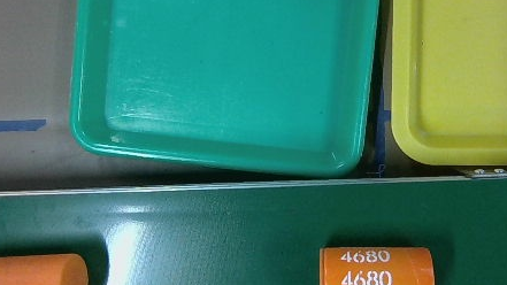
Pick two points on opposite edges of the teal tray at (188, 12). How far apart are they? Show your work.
True size ≈ 24.9 cm
Edges: (80, 4), (374, 27)
Apparent size = √((374 − 80)² + (27 − 4)²) = 295 px
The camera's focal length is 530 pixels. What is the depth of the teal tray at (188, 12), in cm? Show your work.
Distance = focal length × true size ÷ apparent size = 530 × 24.9 ÷ 295 = 44.7 cm
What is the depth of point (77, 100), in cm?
45.6
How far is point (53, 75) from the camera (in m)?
0.482
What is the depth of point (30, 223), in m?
0.422
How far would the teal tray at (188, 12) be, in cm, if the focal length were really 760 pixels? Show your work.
Distance = focal length × true size ÷ apparent size = 760 × 24.9 ÷ 295 = 64.1 cm
